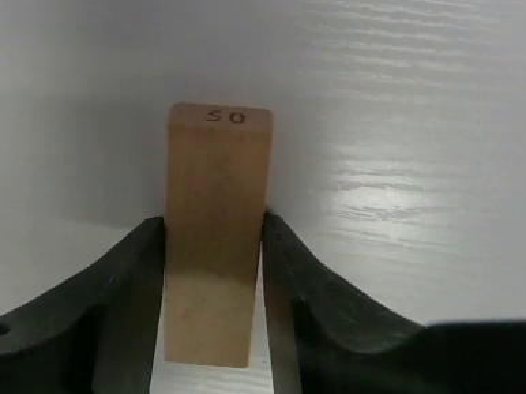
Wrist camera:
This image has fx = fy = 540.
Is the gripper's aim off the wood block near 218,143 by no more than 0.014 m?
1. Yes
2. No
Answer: 2
